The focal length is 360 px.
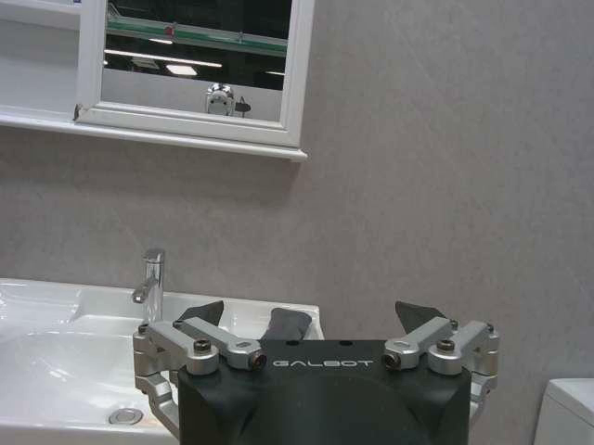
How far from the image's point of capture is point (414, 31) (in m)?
0.872

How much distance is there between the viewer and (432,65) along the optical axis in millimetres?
885

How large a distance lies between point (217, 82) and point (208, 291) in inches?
19.79

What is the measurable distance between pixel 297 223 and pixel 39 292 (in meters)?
0.644

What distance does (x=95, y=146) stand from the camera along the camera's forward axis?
0.858m

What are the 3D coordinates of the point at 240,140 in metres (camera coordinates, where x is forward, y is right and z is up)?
(0.775, -0.110, 0.182)

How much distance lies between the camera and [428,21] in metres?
0.871

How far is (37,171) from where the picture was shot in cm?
85.7

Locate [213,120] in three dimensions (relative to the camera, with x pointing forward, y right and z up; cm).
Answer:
(76.4, -16.8, 22.3)

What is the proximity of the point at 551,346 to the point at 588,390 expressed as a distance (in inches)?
5.02

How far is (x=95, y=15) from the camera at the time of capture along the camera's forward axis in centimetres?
72.7

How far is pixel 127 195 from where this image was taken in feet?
2.875

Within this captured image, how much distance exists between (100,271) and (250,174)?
0.444 meters

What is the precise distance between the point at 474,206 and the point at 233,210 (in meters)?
0.624

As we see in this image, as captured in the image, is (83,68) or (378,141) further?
(378,141)

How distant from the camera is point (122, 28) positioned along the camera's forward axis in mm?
760

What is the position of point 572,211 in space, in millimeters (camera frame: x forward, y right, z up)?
(955, 751, 35)

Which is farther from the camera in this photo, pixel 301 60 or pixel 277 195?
pixel 277 195

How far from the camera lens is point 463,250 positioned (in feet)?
3.117

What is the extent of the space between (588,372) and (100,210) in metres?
1.395
